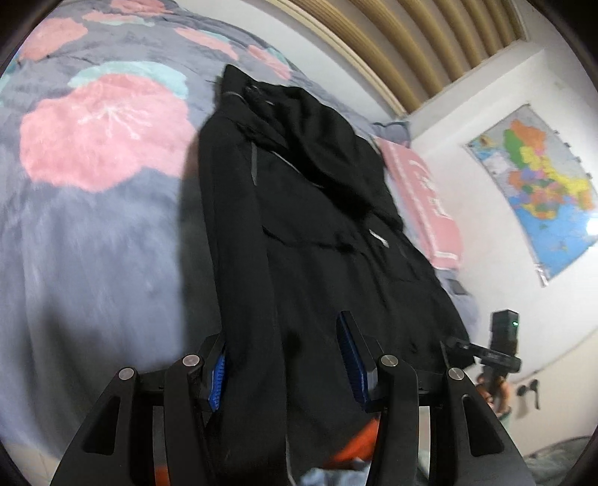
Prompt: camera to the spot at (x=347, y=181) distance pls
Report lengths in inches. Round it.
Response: 11 in

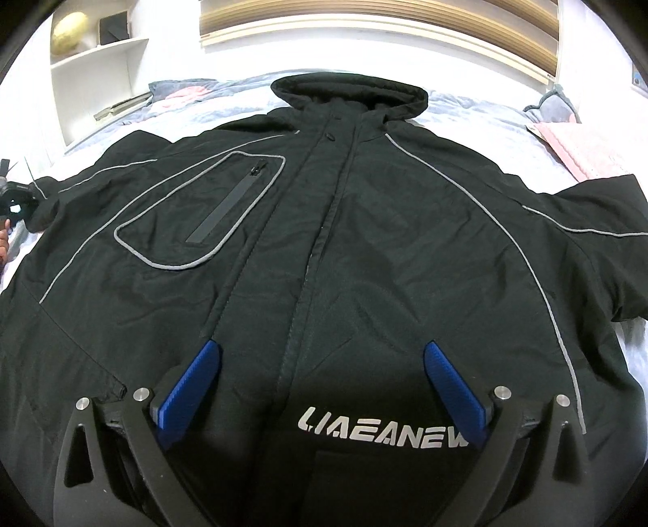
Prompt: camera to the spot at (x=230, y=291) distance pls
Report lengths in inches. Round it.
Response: 5 in

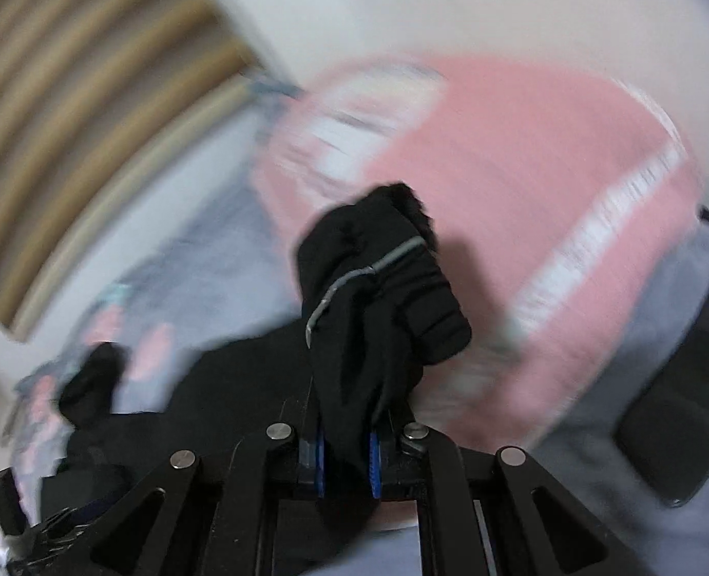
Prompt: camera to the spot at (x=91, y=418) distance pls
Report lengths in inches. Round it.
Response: 16 in

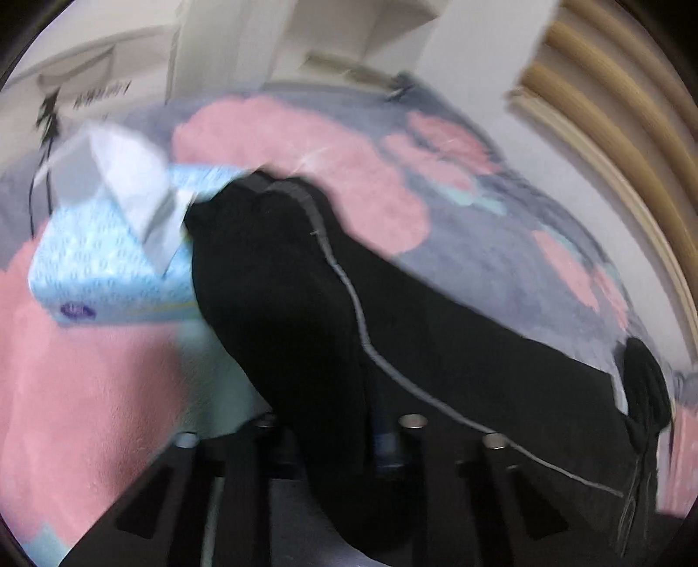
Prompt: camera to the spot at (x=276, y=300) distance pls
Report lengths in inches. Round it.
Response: 4 in

